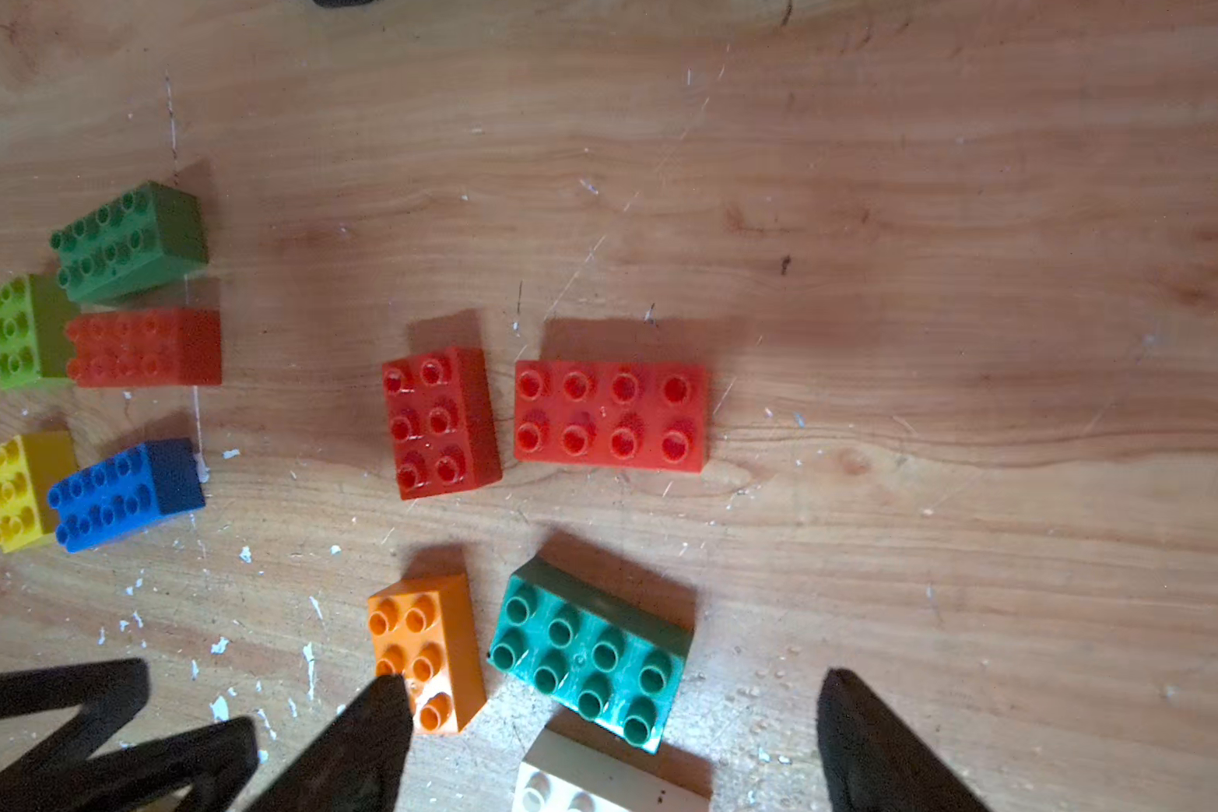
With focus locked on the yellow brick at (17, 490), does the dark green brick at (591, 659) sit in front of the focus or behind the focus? in front of the focus
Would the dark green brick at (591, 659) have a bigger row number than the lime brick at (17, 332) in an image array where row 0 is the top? yes
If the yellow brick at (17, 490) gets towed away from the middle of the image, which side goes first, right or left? left
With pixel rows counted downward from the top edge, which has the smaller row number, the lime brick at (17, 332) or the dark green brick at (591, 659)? the lime brick
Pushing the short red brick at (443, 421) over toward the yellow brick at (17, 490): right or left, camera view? left
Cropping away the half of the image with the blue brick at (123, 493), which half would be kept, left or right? right
